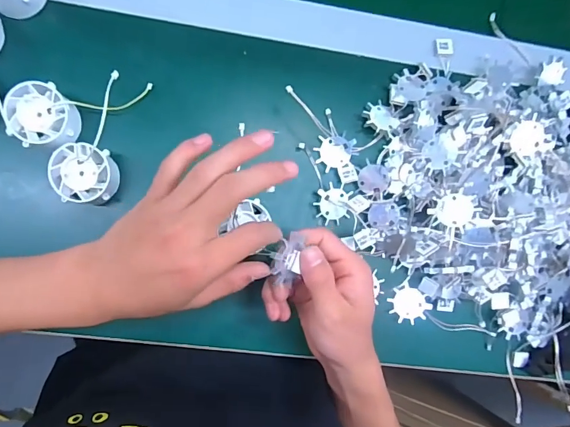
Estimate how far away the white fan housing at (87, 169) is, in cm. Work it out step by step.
Edge pixels: (47, 174), (120, 174)
Actual span ~ 6.4 cm
Span in pixels = 120 - 47 = 73 px
Focal length ~ 400 px
Distance from the camera = focal length * actual span / span in pixels = 400 * 6.4 / 73 = 35.1 cm
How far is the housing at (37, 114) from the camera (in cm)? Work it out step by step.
Edge pixels: (3, 114), (79, 114)
Actual span ~ 6.5 cm
Span in pixels = 79 - 3 = 76 px
Distance from the camera = focal length * actual span / span in pixels = 400 * 6.5 / 76 = 34.2 cm
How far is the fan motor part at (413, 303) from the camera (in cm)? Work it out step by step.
Edge pixels: (395, 288), (423, 319)
Actual span ~ 4.2 cm
Span in pixels = sqrt((423 - 395)**2 + (319 - 288)**2) = 42 px
Distance from the camera = focal length * actual span / span in pixels = 400 * 4.2 / 42 = 40.0 cm
